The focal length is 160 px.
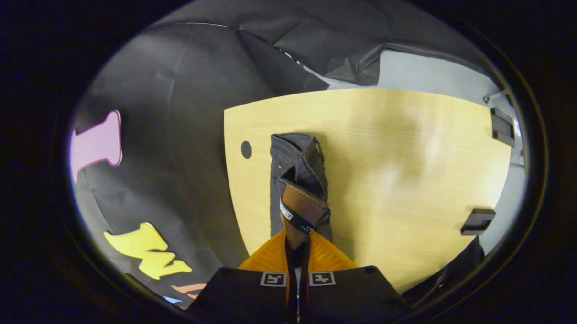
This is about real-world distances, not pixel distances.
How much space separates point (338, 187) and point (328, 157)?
0.07m

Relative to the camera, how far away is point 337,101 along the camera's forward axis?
0.808 ft

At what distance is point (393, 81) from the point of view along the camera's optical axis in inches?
27.64

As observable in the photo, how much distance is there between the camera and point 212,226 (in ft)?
1.85

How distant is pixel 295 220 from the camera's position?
0.11 meters

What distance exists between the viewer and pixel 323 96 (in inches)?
10.35

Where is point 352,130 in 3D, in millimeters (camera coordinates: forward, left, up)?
(241, -108, 61)

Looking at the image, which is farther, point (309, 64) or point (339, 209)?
point (309, 64)

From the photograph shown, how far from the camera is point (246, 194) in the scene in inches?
19.96

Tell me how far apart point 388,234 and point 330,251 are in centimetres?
22.1

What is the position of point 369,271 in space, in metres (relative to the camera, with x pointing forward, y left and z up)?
(0.055, -0.044, -0.068)

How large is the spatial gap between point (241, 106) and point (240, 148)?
0.15 meters

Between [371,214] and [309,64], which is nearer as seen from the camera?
[371,214]

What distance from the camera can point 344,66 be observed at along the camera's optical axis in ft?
2.53

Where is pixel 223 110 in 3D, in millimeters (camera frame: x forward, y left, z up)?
(546, 264, 235)

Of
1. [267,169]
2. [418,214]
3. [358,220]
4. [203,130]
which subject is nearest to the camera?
[418,214]

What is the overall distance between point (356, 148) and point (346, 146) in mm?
18

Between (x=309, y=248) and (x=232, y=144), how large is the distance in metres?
0.47

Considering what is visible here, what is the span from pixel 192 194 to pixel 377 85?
123.0 centimetres

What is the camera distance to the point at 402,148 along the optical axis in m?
0.19

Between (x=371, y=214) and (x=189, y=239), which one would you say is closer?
(x=371, y=214)

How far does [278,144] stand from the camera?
1.097 ft

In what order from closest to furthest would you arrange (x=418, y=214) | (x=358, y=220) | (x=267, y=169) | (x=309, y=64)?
(x=418, y=214), (x=358, y=220), (x=267, y=169), (x=309, y=64)
